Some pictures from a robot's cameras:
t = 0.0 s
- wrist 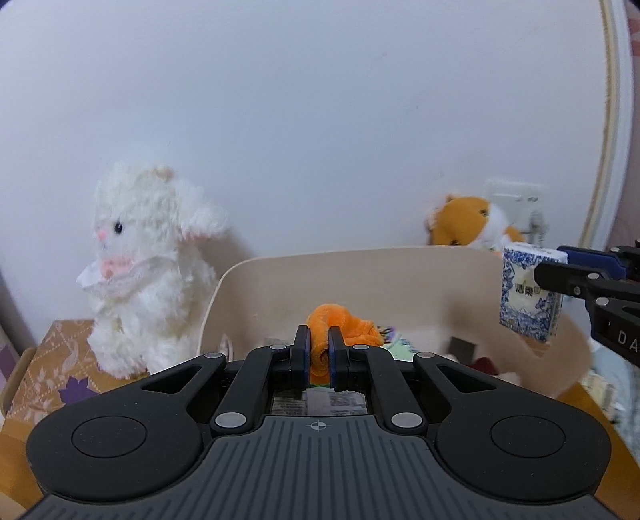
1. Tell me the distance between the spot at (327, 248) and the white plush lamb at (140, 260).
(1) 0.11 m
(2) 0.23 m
(2) 0.23 m
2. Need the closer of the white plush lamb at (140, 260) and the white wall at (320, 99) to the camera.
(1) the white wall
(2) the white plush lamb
(2) the white plush lamb
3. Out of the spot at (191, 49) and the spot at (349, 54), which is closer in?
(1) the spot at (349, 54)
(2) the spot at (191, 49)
(2) the spot at (191, 49)
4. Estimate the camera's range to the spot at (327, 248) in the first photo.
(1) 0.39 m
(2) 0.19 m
(1) 0.39 m
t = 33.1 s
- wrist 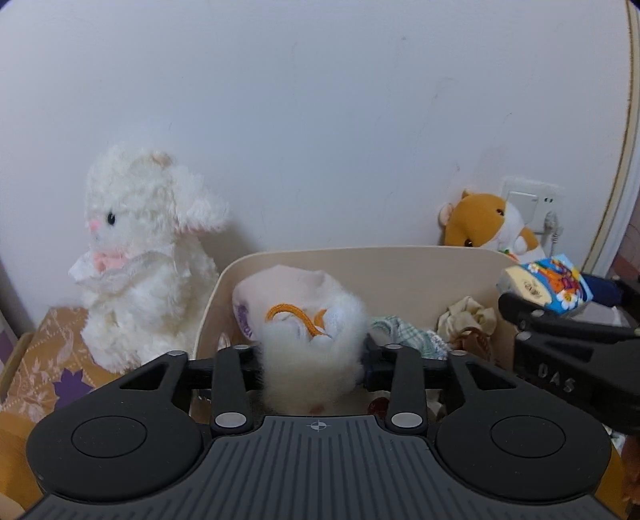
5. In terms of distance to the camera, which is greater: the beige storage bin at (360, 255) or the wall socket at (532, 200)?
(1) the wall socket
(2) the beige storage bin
(1) the wall socket
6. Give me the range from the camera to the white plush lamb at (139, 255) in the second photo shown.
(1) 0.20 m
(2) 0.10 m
(1) 0.20 m
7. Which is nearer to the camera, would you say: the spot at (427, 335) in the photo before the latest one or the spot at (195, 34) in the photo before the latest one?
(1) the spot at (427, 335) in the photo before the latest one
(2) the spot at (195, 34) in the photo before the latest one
(2) the spot at (195, 34) in the photo before the latest one
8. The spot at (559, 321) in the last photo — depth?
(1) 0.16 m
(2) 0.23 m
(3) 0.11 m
(3) 0.11 m
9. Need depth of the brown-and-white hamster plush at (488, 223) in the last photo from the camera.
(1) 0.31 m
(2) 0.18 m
(1) 0.31 m
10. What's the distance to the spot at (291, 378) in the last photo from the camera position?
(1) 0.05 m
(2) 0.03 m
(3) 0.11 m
(3) 0.11 m
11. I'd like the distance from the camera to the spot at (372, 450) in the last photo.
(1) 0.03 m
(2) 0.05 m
(2) 0.05 m
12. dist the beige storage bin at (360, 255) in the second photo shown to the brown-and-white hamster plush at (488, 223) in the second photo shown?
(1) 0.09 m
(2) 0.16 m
(2) 0.16 m
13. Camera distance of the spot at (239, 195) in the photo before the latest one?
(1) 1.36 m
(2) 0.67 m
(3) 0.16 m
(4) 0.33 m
(4) 0.33 m
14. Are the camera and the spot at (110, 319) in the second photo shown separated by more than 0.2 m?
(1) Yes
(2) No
(1) Yes
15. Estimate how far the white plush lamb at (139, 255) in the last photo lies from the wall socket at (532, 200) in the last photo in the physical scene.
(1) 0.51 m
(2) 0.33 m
(1) 0.51 m
